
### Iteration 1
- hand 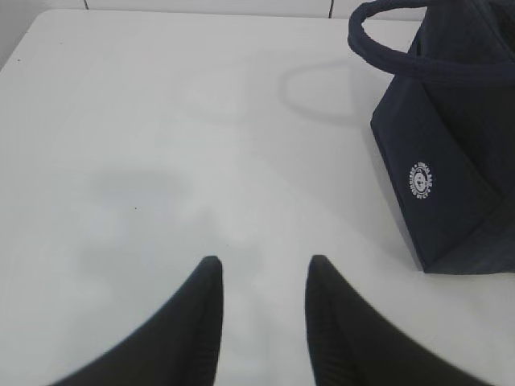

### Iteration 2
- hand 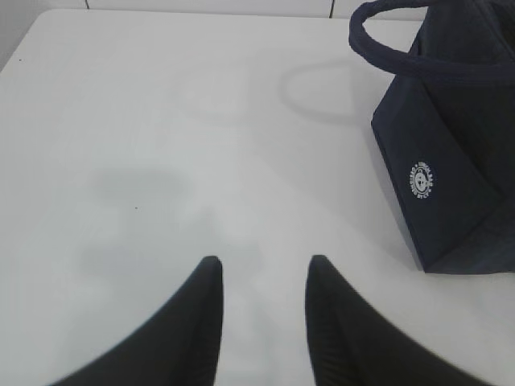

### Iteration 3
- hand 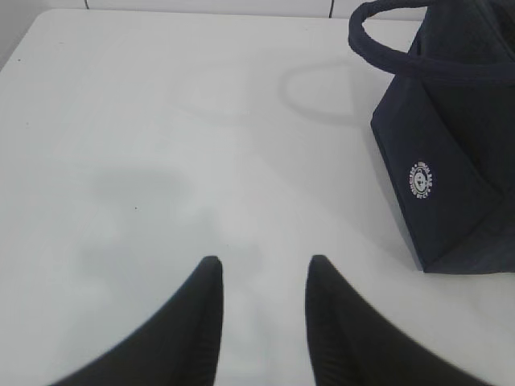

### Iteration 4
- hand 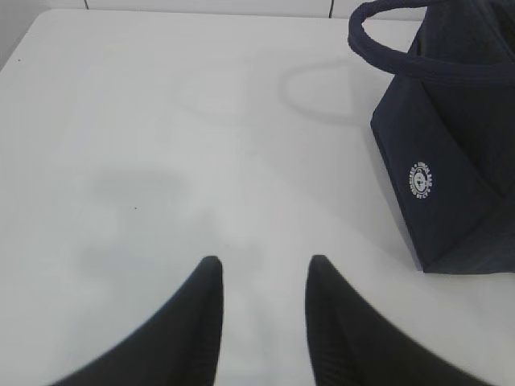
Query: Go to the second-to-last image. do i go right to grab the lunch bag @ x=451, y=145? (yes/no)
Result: yes
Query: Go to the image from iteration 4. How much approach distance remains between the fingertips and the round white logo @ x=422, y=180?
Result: 6.2 inches
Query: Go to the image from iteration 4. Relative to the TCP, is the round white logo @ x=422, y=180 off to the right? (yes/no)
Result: yes
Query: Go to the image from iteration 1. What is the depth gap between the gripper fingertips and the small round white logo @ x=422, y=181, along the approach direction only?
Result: 6.2 inches
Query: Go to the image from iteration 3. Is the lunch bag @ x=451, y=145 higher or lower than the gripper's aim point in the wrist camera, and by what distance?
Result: up 0.2 inches
